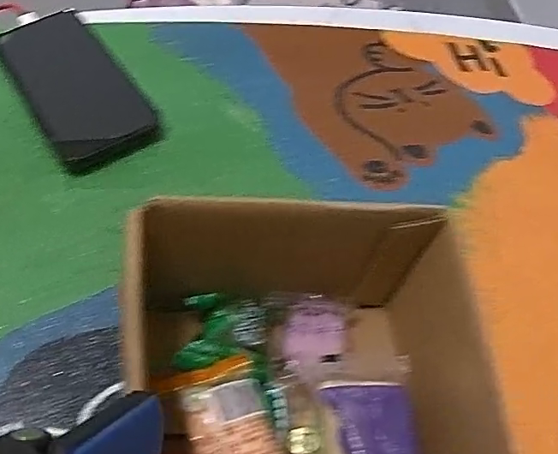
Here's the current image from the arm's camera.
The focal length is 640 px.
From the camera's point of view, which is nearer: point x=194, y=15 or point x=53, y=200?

point x=53, y=200

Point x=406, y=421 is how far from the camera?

295 mm

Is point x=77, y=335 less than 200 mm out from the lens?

no

